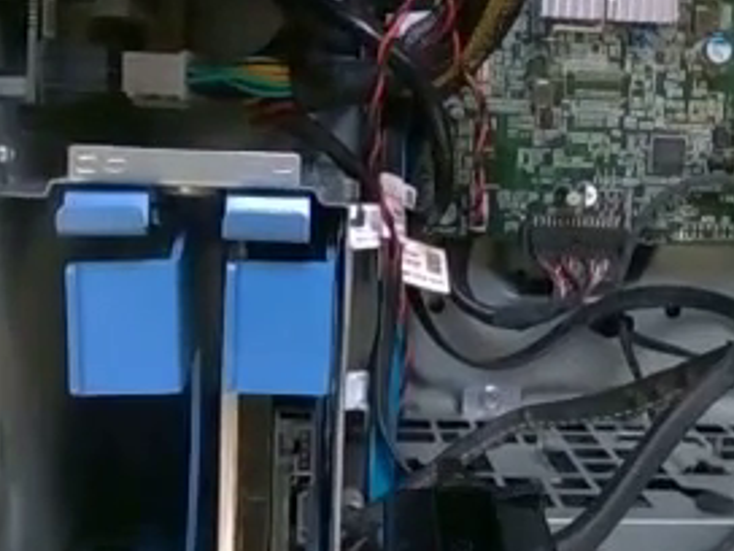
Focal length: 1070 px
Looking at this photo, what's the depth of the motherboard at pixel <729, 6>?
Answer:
~13.4 inches
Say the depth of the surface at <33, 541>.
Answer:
~10.1 inches
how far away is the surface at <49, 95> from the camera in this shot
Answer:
~8.7 inches
